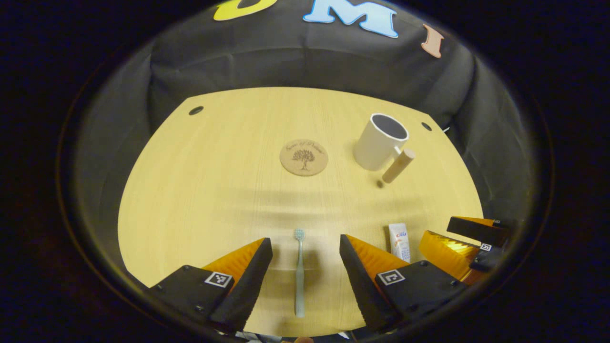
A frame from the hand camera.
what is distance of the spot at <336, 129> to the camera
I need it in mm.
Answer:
Its depth is about 366 millimetres.
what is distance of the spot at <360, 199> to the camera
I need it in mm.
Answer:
Its depth is about 259 millimetres.
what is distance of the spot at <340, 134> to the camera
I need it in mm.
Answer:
Its depth is about 356 millimetres.
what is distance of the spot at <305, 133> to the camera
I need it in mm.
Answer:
Its depth is about 345 millimetres.
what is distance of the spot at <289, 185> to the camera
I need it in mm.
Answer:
Its depth is about 259 millimetres.
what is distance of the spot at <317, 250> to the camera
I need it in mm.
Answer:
Its depth is about 198 millimetres.
